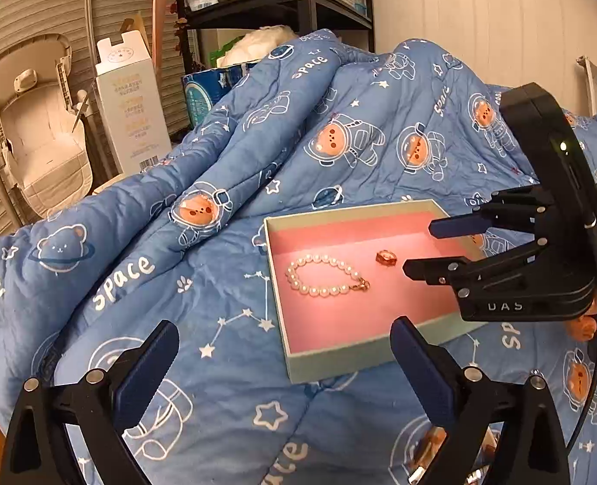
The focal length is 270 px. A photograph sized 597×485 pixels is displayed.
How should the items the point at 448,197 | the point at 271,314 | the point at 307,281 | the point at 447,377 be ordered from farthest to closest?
the point at 448,197
the point at 307,281
the point at 271,314
the point at 447,377

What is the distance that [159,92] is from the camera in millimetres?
409

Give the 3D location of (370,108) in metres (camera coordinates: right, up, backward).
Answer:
(0.103, 0.188, -0.330)

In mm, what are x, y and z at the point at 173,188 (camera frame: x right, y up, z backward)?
(-146, 64, -282)

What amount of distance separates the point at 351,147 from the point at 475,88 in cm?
31.0

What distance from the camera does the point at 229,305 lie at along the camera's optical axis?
0.229 metres

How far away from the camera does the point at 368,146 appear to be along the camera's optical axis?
0.352m

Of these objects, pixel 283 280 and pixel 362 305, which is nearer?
pixel 362 305

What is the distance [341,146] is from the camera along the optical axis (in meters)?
0.339

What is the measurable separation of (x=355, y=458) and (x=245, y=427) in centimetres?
7.7

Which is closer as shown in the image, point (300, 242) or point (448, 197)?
point (300, 242)

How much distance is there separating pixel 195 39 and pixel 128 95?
58.29 inches

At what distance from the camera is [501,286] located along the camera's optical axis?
106 mm

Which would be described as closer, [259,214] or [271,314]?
[271,314]

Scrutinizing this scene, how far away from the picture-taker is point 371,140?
346 mm

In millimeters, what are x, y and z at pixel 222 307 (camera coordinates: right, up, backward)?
(-68, -59, -227)

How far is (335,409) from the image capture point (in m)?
0.159

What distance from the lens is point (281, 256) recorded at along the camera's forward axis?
286 millimetres

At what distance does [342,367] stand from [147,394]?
13.5 cm

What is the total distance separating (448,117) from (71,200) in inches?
47.83

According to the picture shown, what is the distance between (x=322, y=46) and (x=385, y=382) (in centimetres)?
51.6

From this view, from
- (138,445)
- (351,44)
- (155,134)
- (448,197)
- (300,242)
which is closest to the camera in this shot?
(138,445)

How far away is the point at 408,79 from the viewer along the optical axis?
33.3 centimetres
